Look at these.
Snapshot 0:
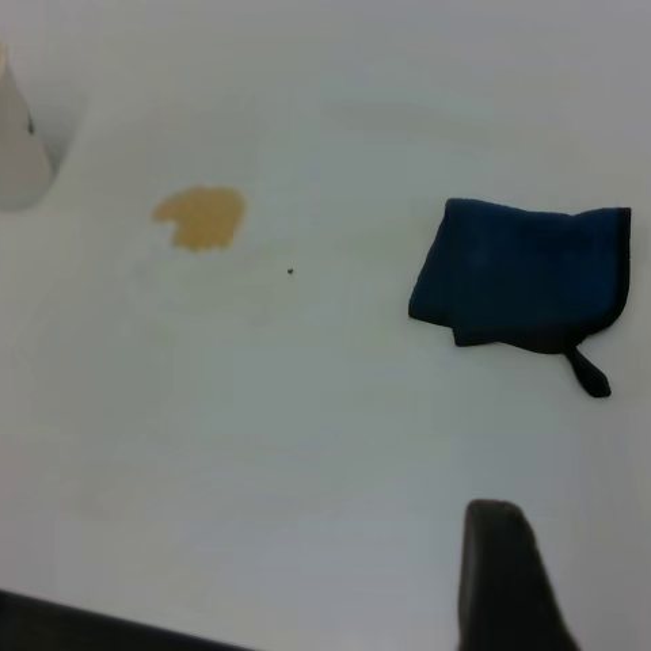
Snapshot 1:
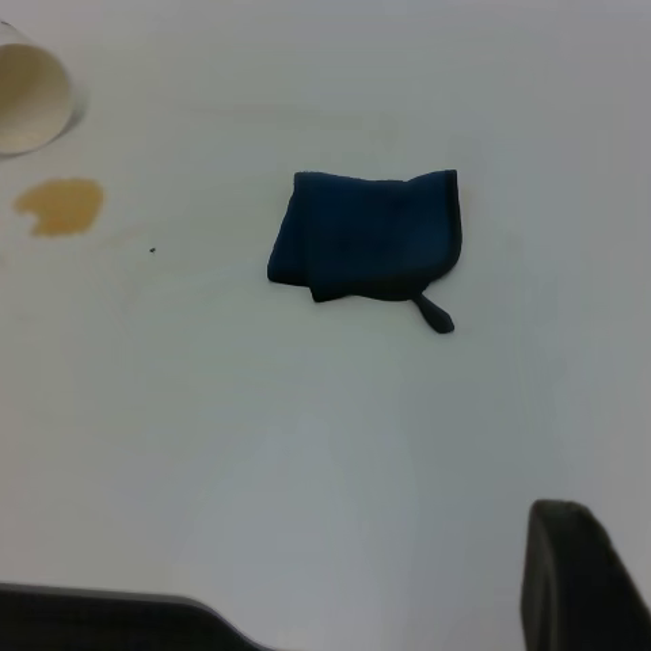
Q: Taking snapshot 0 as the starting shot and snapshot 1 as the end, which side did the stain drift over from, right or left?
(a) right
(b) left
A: (a) right
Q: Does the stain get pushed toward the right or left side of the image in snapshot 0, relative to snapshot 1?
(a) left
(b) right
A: (b) right
